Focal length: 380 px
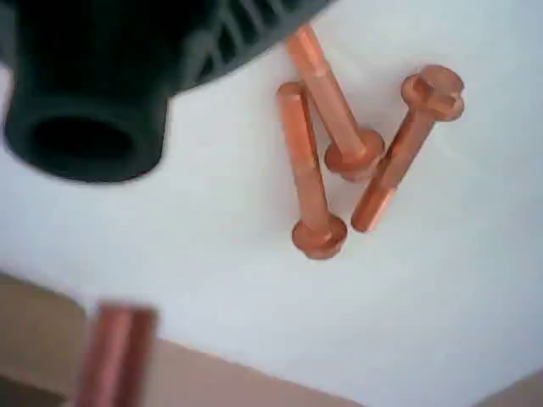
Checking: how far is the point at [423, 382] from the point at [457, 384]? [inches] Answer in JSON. {"answer_in": 0.7}
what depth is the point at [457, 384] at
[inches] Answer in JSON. {"answer_in": 8.2}
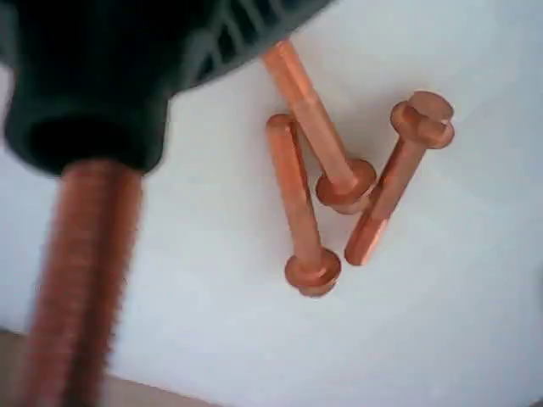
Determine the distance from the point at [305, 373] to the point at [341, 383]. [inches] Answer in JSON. {"answer_in": 0.8}
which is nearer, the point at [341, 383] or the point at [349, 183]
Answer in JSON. {"answer": "point at [349, 183]"}
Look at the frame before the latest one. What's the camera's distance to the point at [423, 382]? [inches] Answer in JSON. {"answer_in": 8.2}
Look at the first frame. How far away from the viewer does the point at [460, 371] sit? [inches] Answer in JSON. {"answer_in": 8.2}
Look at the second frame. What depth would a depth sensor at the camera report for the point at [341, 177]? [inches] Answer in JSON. {"answer_in": 3.5}
